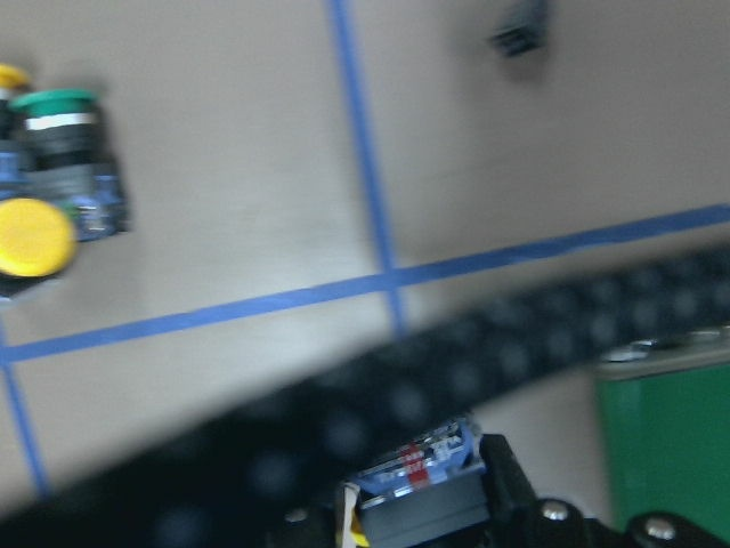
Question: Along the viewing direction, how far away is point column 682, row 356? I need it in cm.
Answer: 26.8 cm

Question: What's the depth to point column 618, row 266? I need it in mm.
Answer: 277 mm

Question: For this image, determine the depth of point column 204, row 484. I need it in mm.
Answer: 126 mm

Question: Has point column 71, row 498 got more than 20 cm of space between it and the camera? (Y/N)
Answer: N

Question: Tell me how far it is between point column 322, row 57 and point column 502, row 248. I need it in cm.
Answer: 13.7 cm

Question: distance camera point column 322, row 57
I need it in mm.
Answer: 274 mm

